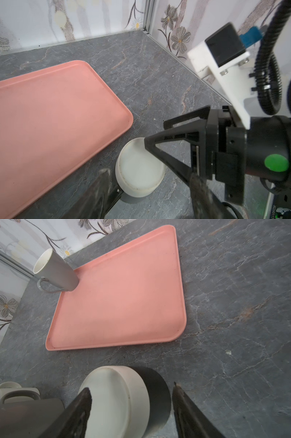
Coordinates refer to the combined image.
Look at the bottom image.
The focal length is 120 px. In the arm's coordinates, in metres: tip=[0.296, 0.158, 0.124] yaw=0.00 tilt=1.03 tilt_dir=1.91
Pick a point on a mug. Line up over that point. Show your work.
Mug: pixel (121, 400)
Spot straight below the gripper: (141, 394)
Offset right in the picture: about -0.014 m
Offset up in the picture: about -0.005 m
Picture right, in the arm's axes = (cos(yaw), sin(yaw)) = (cos(0.00), sin(0.00)) = (1.000, 0.000)
Picture up, in the arm's axes = (-sin(yaw), cos(yaw)) = (0.000, 1.000)
Move = offset right * picture right + offset up * picture up = -0.014 * (1.000, 0.000) + (-0.005) * (0.000, 1.000) = (-0.014, -0.005) m
Target = tip + move = (0.296, 0.158) + (-0.014, -0.005) = (0.282, 0.153) m
Length of the move = sqrt((-0.014)^2 + (-0.005)^2) = 0.015 m
Lined up before the move (within 0.02 m)? 0.015 < 0.02, so yes
